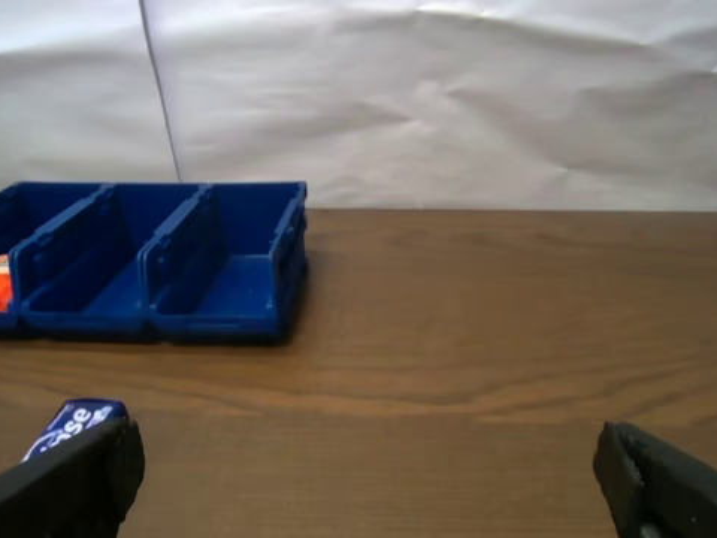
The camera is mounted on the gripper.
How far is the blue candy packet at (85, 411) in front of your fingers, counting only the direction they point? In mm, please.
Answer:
144 millimetres.
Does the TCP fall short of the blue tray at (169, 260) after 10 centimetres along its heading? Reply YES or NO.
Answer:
YES.
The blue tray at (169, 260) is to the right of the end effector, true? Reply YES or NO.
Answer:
NO.
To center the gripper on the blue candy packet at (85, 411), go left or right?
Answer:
Left.
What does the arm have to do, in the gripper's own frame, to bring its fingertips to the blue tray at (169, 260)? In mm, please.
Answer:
Left by 164 millimetres, down by 97 millimetres, forward by 262 millimetres.
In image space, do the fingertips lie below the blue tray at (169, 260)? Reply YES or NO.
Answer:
YES.
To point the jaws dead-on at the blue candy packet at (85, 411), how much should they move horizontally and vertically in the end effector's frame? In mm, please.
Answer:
Left by 178 millimetres, down by 140 millimetres.
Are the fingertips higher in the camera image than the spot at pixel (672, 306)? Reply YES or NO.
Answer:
NO.
